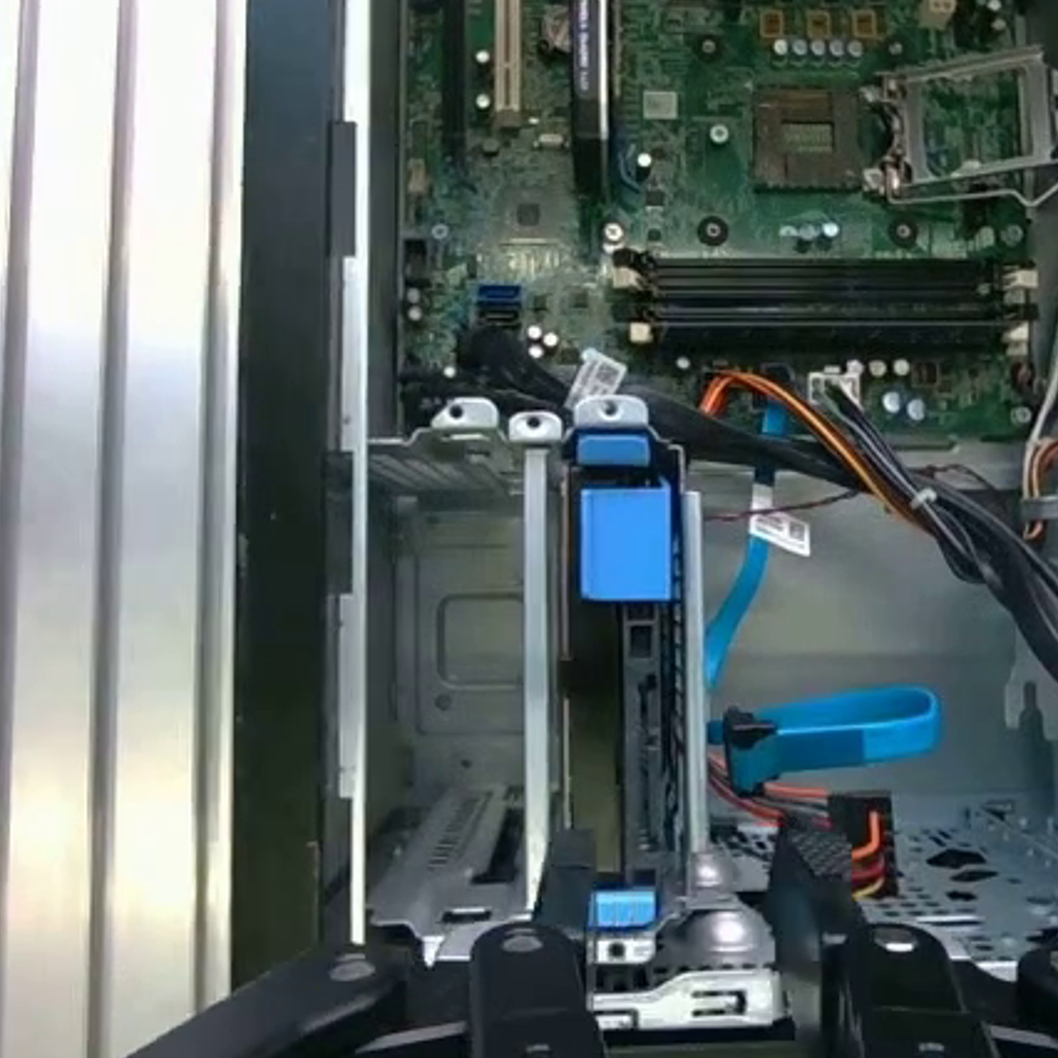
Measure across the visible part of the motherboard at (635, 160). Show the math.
Actual span ~ 24.4 cm
Edges: (405, 157), (1054, 166)
Span in pixels = sqrt((1054 - 405)**2 + (166 - 157)**2) = 649 px
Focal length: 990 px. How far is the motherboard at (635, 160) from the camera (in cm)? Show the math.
Distance from the camera = focal length * actual span / span in pixels = 990 * 24.4 / 649 = 37.2 cm
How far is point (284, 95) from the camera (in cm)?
21.9
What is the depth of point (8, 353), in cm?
38.6
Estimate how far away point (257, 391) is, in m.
0.21
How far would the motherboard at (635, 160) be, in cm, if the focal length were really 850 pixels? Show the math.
Distance from the camera = focal length * actual span / span in pixels = 850 * 24.4 / 649 = 32.0 cm
